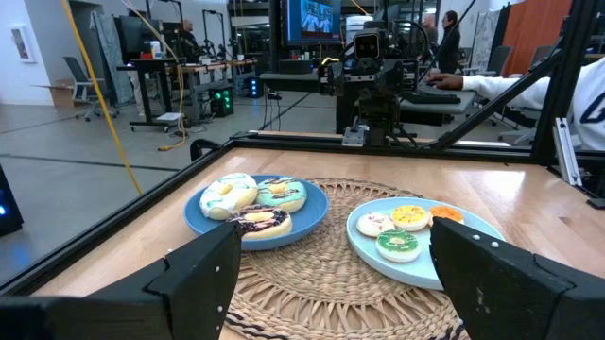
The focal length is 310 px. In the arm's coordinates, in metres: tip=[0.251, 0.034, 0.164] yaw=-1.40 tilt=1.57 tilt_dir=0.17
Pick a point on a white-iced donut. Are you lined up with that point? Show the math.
White-iced donut: pixel (228, 194)
Going straight down, the gripper lands: below the picture
Offset right in the picture ≈ -0.117 m
Offset up in the picture ≈ 0.297 m
Picture right, in the arm's axes = (cos(yaw), sin(yaw)) = (cos(-1.40), sin(-1.40)) = (0.170, -0.985)
Picture up, in the arm's axes = (-sin(yaw), cos(yaw)) = (0.985, 0.170)
Move = offset right × picture right + offset up × picture up = -0.117 × (0.170, -0.985) + 0.297 × (0.985, 0.170) = (0.273, 0.166) m
New position = tip + move = (0.251, 0.034) + (0.273, 0.166) = (0.524, 0.200) m
Distance to move = √(0.273² + 0.166²) = 0.320 m
Lined up (within 0.02 m)? 0.320 ≥ 0.02, so no
